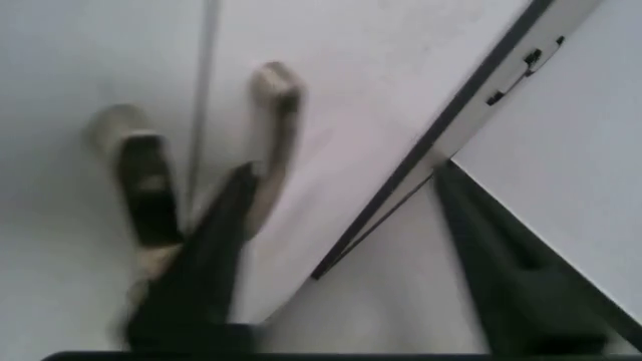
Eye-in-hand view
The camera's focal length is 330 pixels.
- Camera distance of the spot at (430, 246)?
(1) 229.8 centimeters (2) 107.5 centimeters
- 2
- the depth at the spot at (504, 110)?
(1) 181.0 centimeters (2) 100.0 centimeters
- 2
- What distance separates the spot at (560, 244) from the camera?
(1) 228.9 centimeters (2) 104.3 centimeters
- 2
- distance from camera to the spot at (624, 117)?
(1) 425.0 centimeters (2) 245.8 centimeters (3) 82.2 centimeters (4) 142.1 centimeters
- 3
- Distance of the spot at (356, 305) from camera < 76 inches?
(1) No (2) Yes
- 2
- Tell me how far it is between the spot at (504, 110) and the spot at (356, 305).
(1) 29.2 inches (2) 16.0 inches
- 1
